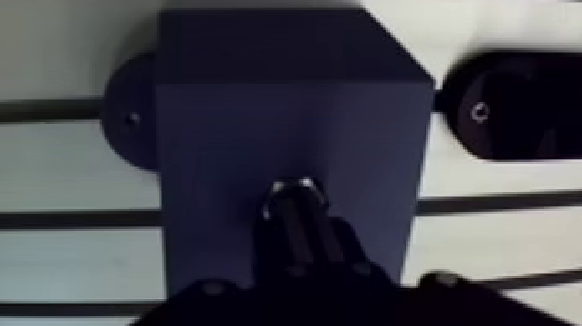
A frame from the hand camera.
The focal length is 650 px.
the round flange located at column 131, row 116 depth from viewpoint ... 224 mm
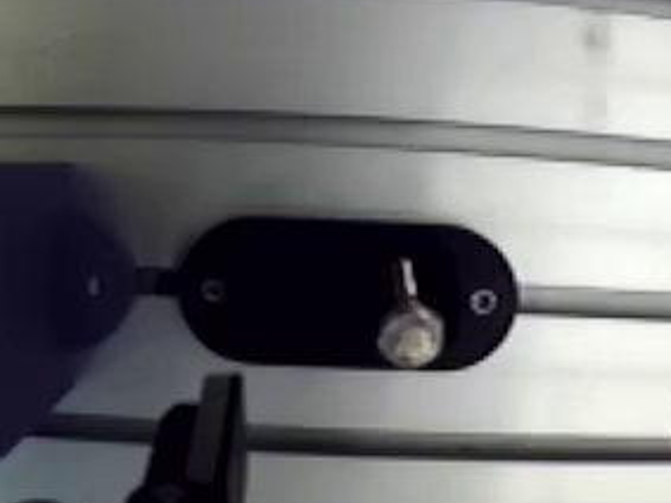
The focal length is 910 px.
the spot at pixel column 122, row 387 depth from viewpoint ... 290 mm
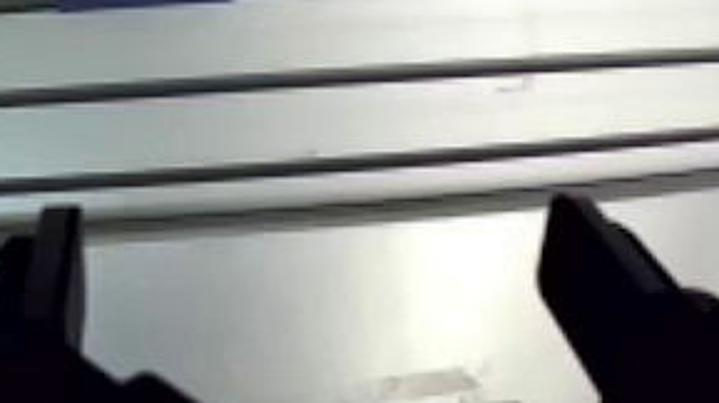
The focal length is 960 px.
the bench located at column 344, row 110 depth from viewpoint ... 502 mm
